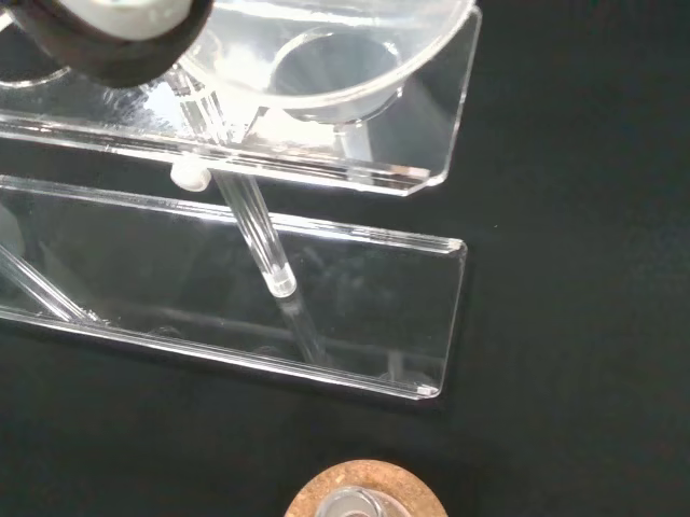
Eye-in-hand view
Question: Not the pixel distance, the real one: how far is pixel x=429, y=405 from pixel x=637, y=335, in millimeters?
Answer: Roughly 114 millimeters in a straight line.

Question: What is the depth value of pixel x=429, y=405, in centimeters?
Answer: 33.9 centimeters.

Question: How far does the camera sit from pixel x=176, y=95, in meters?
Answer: The depth is 0.221 meters.

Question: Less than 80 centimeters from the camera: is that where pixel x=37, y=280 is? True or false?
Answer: True

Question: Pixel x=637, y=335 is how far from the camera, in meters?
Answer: The camera is 0.345 meters from pixel x=637, y=335.

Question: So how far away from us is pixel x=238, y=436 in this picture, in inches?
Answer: Pixel x=238, y=436 sits about 13.5 inches away.

